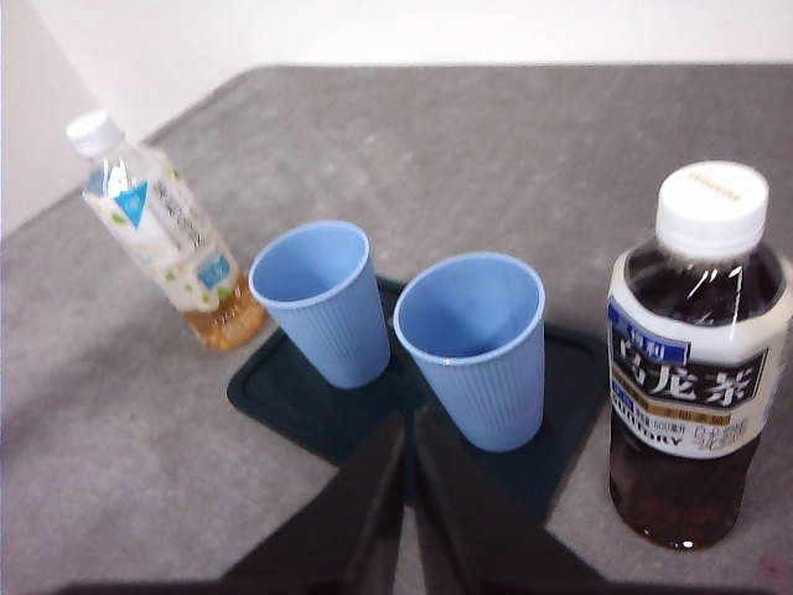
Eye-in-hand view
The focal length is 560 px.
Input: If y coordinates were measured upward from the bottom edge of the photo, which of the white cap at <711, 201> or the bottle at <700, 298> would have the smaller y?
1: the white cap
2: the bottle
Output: 2
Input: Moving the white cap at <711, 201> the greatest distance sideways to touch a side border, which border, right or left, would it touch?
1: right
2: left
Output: 2
